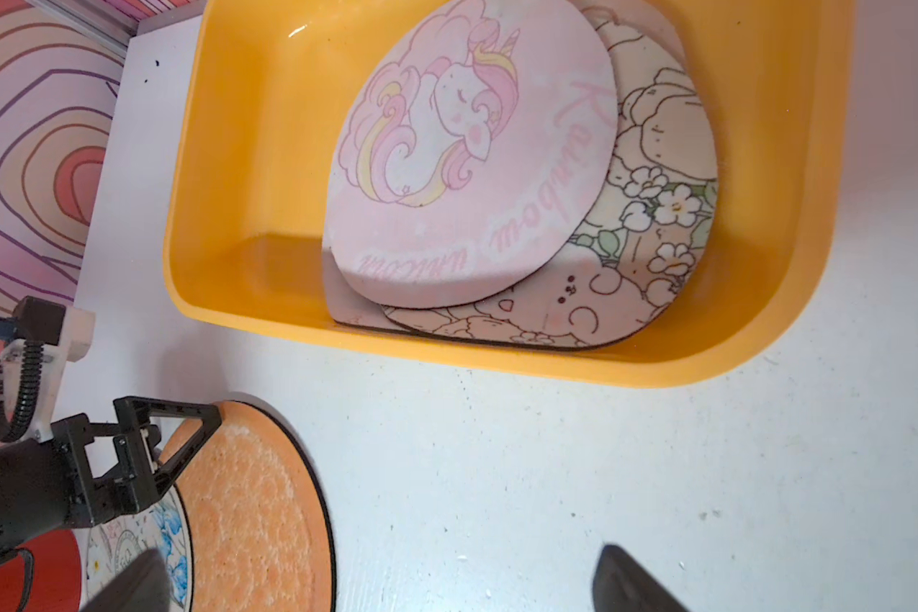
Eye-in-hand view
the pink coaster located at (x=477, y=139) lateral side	Right
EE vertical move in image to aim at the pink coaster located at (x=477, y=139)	Up
